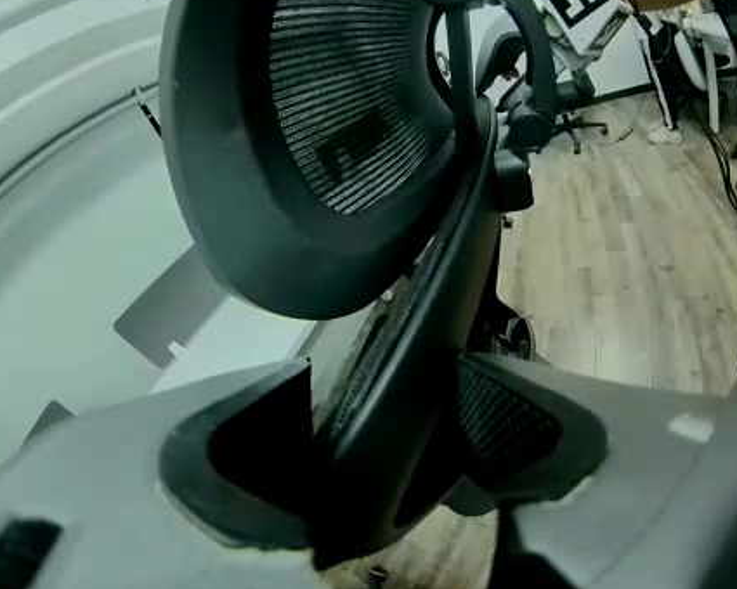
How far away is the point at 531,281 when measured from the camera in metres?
1.173

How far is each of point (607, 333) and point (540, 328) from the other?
0.905 feet

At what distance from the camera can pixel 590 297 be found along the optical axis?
94.7 centimetres

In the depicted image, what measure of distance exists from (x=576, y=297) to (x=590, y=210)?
2.068 ft

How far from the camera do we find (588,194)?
48.93 inches

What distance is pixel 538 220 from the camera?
1377mm

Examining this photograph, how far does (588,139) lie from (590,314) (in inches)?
66.90

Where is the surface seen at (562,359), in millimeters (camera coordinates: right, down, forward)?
(737, 282, 890)

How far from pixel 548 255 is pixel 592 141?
1.337m

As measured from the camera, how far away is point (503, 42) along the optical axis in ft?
0.638

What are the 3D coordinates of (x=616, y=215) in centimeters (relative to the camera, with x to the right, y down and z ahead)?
(135.1, -35.4, 105.3)

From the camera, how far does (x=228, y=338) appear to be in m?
0.758

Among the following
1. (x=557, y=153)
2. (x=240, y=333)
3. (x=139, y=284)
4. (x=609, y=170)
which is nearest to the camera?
(x=240, y=333)

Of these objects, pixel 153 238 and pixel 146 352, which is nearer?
pixel 146 352

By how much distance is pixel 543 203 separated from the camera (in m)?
1.429

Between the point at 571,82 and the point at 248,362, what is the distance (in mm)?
2522

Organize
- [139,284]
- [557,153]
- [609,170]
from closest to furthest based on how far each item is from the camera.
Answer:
[139,284] → [609,170] → [557,153]

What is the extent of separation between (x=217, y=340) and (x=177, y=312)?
0.232 m

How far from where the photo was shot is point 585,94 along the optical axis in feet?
3.935

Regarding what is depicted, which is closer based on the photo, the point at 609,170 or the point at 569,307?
the point at 569,307

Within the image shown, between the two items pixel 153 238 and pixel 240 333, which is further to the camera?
pixel 153 238

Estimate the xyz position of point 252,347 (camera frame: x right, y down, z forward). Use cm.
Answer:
(-29.8, 14.5, 66.1)

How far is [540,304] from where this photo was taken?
1078 mm
